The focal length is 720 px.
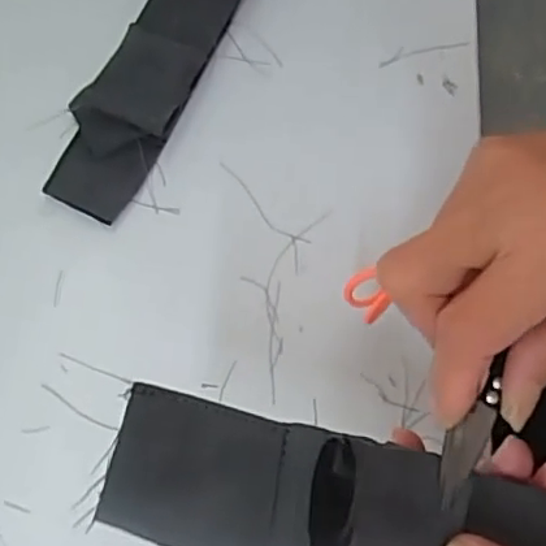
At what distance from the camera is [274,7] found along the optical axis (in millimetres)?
401

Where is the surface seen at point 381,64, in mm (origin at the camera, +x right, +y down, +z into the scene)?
(61, -117, 403)

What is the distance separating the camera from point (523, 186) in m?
0.213

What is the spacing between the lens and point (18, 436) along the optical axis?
334 mm

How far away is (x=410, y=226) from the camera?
1.223ft

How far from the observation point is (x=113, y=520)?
218 millimetres

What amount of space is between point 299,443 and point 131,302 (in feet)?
0.467

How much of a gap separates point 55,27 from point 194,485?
0.926 ft

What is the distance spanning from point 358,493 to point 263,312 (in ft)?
0.490

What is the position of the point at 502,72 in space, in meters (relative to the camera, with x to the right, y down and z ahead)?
(0.402, -0.354, 1.280)

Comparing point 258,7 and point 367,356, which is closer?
point 367,356

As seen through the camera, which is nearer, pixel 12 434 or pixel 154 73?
pixel 12 434

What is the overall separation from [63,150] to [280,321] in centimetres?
14.3

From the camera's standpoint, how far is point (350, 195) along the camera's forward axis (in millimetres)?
377

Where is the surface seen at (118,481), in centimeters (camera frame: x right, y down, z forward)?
(-4.7, 6.3, 22.4)

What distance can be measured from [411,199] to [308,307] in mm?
78

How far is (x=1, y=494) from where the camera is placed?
0.327 m

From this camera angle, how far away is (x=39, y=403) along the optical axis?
0.338 m

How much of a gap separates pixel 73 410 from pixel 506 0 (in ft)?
3.981

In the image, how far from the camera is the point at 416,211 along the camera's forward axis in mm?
374
